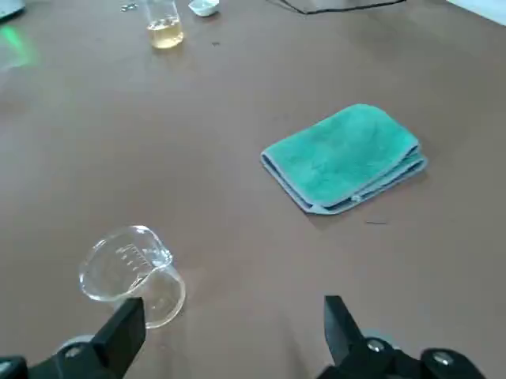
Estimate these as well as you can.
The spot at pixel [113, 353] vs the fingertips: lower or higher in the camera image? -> lower
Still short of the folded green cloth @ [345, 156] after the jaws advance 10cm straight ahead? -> yes
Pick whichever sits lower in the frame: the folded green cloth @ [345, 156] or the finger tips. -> the finger tips
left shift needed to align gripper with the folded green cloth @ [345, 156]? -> no
